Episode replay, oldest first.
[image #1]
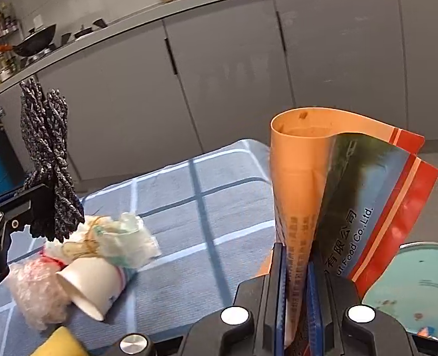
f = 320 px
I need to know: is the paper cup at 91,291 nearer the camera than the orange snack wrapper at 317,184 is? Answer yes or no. No
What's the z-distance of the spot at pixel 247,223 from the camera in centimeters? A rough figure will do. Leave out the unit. 38
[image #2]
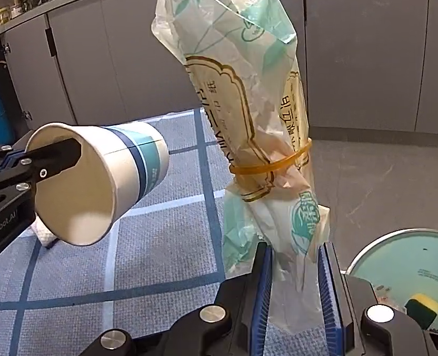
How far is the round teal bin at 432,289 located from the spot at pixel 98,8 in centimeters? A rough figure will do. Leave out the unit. 150
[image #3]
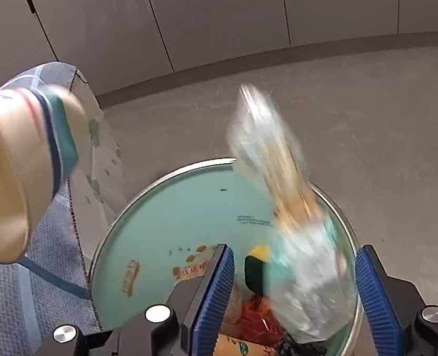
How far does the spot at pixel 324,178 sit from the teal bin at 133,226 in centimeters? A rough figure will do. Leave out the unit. 57
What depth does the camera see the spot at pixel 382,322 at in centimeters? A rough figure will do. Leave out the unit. 7
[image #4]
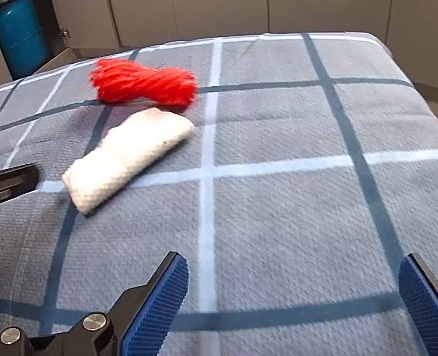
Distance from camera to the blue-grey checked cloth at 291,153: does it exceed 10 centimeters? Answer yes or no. Yes
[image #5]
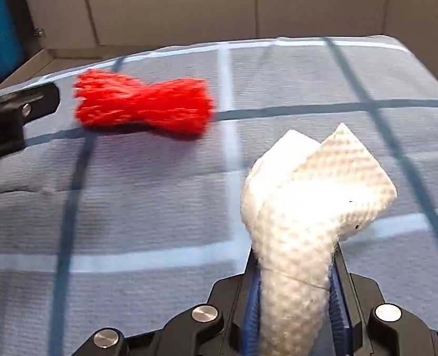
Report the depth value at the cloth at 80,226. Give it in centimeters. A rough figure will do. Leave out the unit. 18
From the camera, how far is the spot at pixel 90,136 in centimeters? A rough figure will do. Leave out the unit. 23
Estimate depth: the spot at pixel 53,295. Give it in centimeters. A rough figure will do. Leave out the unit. 16
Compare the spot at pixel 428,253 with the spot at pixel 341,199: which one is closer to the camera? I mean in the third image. spot at pixel 428,253
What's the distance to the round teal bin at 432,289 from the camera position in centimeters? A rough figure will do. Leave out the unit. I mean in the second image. 38
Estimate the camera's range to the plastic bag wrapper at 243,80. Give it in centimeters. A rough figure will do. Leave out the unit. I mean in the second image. 9
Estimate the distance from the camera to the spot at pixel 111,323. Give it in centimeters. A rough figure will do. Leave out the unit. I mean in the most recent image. 14
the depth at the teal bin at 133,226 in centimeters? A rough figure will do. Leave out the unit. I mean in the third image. 29
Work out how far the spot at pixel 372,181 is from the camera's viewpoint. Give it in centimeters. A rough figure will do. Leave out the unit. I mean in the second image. 102
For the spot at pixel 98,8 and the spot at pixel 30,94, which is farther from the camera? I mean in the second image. spot at pixel 30,94
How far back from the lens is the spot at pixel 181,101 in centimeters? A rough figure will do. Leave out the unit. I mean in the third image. 113
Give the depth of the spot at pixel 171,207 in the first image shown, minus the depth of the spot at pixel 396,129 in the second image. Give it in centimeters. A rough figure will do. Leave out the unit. -64
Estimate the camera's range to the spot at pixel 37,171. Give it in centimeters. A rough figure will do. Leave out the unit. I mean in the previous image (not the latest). 20
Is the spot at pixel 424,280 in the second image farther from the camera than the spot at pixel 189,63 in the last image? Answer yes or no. Yes
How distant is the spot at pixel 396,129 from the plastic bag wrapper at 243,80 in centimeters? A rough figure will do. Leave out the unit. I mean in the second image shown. 122
